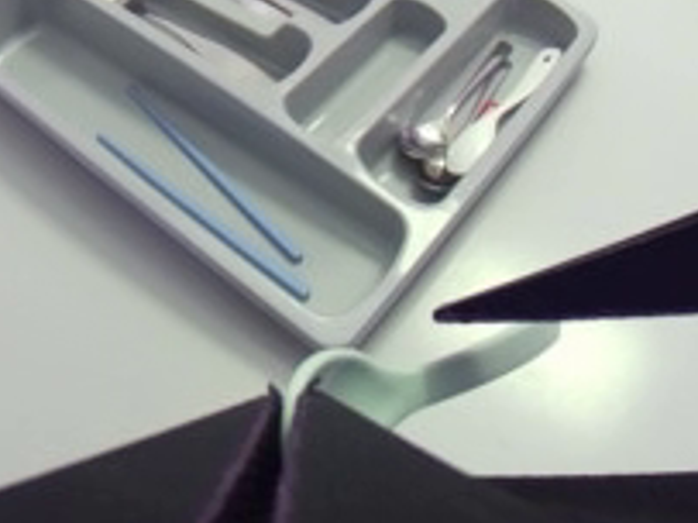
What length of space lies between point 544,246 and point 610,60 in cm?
16.3

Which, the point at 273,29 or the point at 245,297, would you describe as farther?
the point at 273,29

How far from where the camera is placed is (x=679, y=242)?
0.375 ft

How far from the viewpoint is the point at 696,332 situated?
15.95 inches

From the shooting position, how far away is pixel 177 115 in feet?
1.57

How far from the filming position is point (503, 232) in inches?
17.26

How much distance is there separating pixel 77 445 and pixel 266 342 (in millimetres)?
114

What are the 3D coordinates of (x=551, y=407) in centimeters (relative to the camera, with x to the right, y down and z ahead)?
(10.4, 7.6, 38.7)

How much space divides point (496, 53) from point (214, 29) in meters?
0.19

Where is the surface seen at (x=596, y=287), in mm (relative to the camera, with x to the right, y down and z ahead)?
(40, 5, 122)

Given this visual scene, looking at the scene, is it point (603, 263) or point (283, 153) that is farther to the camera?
point (283, 153)

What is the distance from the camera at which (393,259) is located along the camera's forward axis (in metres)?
0.42

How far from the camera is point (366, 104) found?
18.56 inches

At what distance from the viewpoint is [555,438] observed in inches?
14.93

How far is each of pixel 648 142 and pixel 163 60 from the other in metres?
0.31

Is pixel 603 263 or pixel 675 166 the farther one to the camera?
pixel 675 166

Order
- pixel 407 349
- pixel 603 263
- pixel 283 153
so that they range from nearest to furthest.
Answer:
pixel 603 263 → pixel 407 349 → pixel 283 153

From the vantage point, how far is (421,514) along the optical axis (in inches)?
2.34

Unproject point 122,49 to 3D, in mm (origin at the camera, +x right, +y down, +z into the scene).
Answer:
(-148, -137, 480)

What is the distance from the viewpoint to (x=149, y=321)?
0.41 meters

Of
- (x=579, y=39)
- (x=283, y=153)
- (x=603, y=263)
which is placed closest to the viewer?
(x=603, y=263)

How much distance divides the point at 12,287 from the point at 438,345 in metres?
0.24

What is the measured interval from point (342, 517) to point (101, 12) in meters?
0.47
